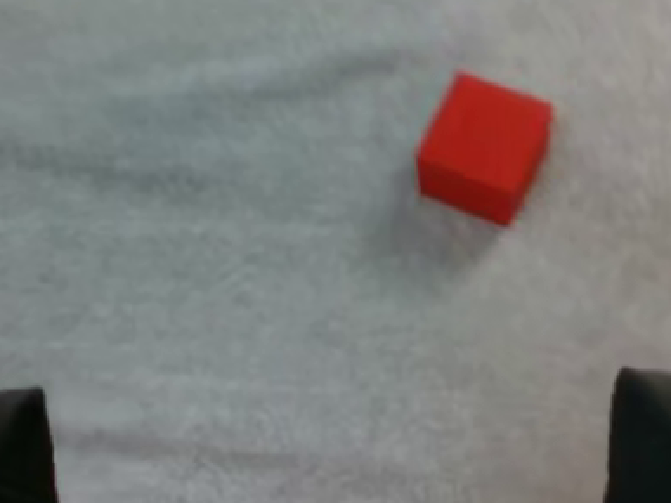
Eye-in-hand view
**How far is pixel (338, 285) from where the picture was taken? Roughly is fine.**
Approximately 42 centimetres

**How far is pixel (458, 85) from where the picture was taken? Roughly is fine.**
Approximately 40 centimetres

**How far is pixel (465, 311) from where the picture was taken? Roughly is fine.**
Approximately 41 centimetres

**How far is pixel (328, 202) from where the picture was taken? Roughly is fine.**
Approximately 43 centimetres

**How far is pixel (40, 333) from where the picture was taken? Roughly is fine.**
Approximately 43 centimetres

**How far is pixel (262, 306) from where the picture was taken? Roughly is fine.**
Approximately 42 centimetres

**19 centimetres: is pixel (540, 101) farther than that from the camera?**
Yes

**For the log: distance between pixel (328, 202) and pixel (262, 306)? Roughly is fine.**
Approximately 5 centimetres

